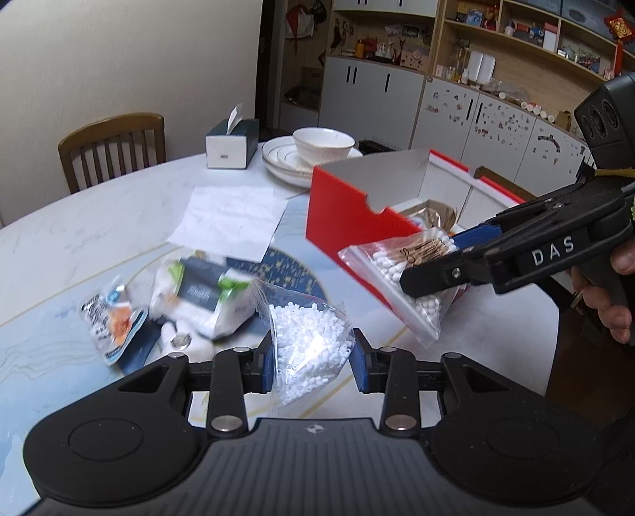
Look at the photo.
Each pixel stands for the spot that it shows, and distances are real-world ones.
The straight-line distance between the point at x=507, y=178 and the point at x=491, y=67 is 85cm.
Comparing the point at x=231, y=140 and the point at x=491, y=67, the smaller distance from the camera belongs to the point at x=231, y=140.
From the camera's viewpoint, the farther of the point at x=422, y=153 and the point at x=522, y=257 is the point at x=422, y=153.
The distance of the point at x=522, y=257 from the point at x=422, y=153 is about 44cm.
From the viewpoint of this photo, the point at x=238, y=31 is 98cm away.
